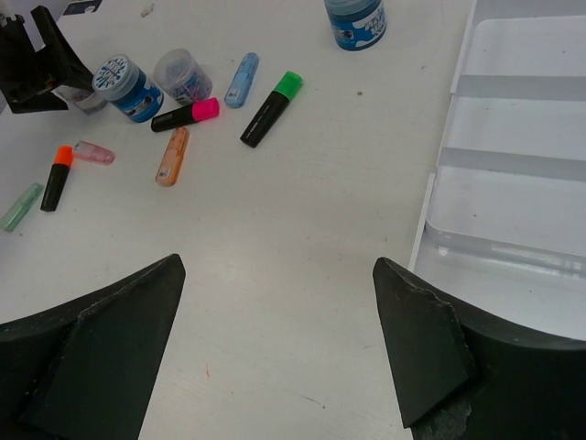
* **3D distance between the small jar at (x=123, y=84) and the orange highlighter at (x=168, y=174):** 6 inches
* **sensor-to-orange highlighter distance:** 18 inches
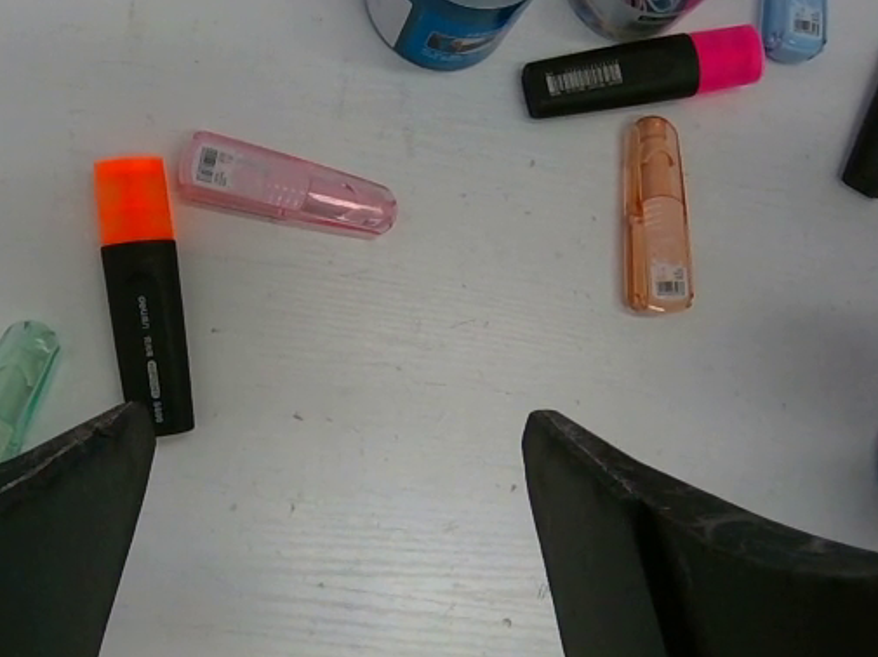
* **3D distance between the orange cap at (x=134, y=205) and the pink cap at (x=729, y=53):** 10 inches
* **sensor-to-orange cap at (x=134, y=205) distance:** 10 inches
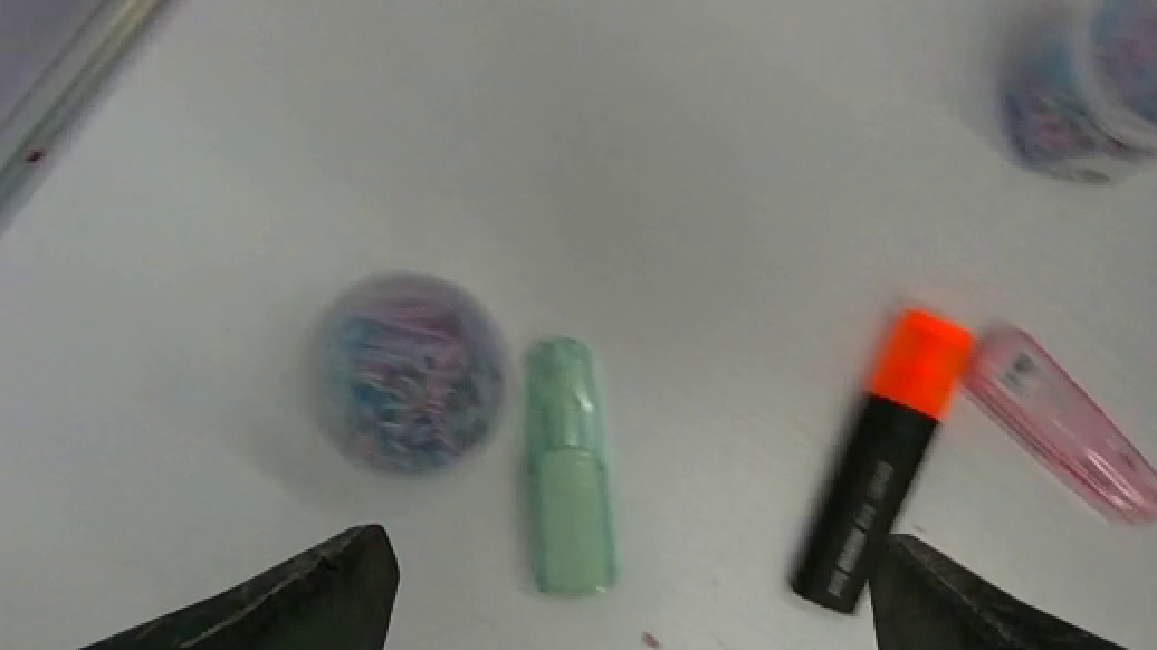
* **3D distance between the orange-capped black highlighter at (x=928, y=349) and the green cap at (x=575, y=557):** 5 inches
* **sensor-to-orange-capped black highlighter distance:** 12 inches
